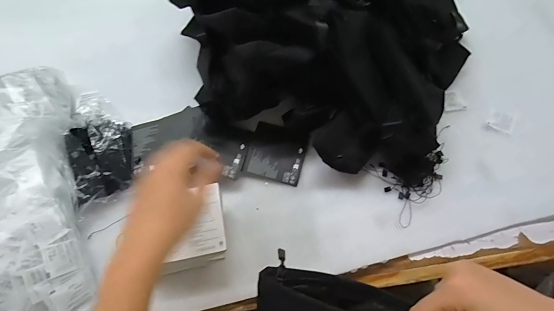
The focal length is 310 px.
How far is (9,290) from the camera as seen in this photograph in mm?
350

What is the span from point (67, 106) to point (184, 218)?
1.262 ft

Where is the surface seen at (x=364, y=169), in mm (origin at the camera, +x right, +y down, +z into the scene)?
(135, 21, 479)

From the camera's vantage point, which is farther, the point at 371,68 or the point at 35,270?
the point at 371,68

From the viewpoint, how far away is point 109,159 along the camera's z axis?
0.452 metres

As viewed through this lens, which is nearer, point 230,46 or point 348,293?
point 348,293

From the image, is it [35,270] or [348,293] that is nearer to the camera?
[348,293]

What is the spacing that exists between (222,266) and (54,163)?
288 mm

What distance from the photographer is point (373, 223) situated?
0.451 m

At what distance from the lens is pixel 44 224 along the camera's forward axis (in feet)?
1.276

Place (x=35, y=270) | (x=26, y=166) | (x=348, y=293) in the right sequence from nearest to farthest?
1. (x=348, y=293)
2. (x=35, y=270)
3. (x=26, y=166)

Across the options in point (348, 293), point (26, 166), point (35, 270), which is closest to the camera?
point (348, 293)

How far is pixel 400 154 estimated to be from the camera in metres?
0.446

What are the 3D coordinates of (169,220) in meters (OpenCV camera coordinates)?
(-0.095, 0.058, 0.274)

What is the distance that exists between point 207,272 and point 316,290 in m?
0.170

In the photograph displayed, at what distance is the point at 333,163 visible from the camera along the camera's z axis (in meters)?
0.450

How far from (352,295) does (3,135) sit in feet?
1.736

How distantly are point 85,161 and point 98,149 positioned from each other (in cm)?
3.3

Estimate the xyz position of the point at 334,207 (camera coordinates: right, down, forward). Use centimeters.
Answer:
(8.5, 7.6, 45.5)

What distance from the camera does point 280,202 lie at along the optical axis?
1.505 ft

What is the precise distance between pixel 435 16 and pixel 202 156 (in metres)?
0.386

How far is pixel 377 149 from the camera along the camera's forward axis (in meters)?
0.452

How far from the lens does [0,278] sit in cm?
35.0
